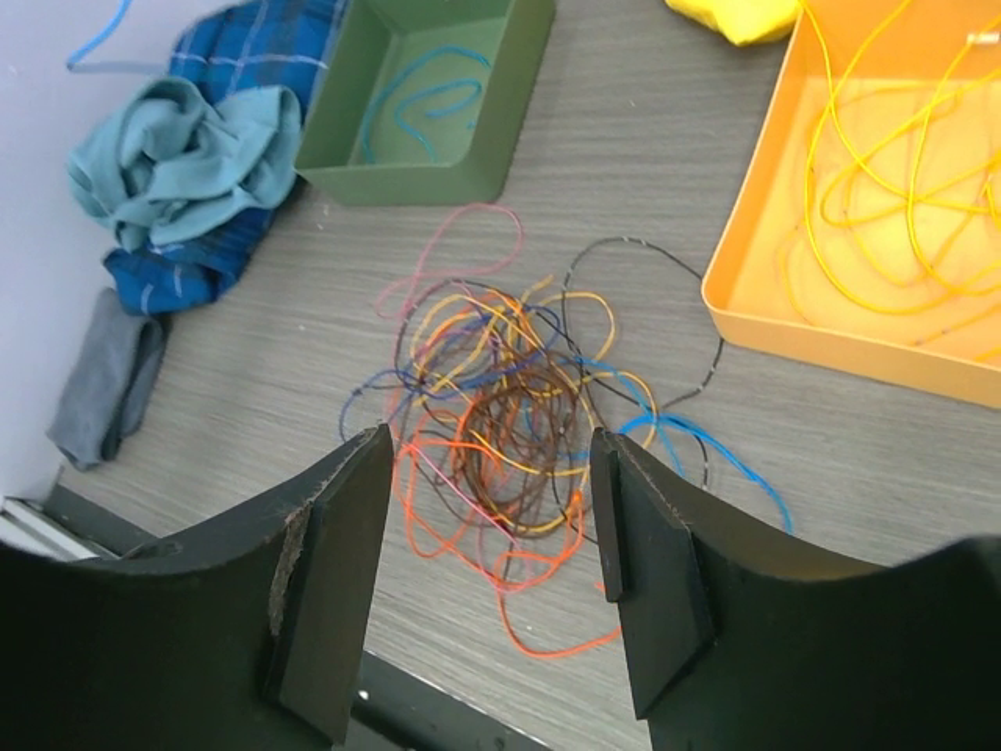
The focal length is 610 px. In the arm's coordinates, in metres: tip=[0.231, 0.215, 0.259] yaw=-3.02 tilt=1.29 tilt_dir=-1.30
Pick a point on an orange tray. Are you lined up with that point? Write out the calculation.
Orange tray: pixel (773, 301)
Spot straight below the gripper: (692, 546)
Error right in the picture ≈ 0.065 m
Error up in the picture ≈ 0.140 m
Picture right, in the arm's axes = (cos(yaw), sin(yaw)) = (cos(-3.02), sin(-3.02)) = (-0.993, -0.121)
Picture up, in the arm's axes = (-sin(yaw), cos(yaw)) = (0.121, -0.993)
Move = error right × picture right + error up × picture up = 0.065 × (-0.993, -0.121) + 0.140 × (0.121, -0.993) = (-0.048, -0.147) m
Goal = tip + move = (0.231, 0.215) + (-0.048, -0.147) = (0.183, 0.068) m
Length of the move = √((-0.048)² + (-0.147)²) = 0.155 m
Lined up (within 0.02 m)? 0.155 ≥ 0.02, so no
